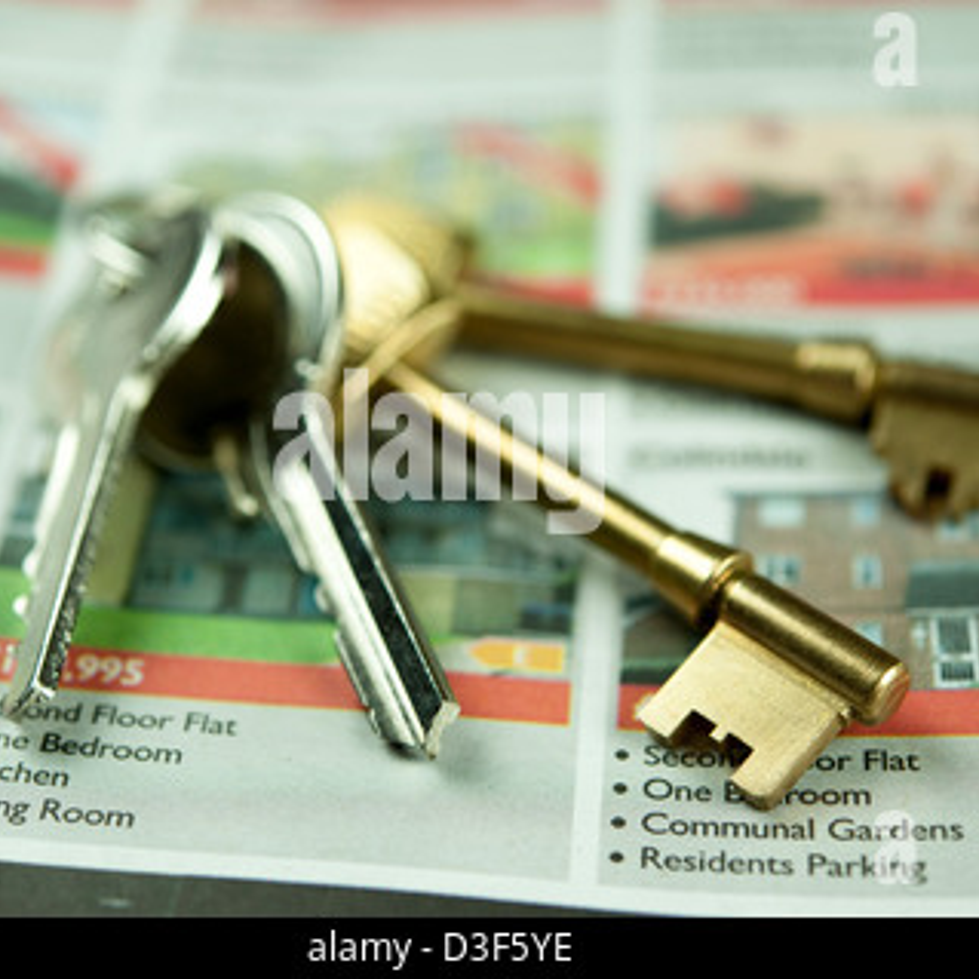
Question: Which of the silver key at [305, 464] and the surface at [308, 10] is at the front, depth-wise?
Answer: silver key at [305, 464]

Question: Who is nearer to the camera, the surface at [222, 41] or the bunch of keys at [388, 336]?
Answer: bunch of keys at [388, 336]

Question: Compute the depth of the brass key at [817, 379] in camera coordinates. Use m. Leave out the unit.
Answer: 0.218

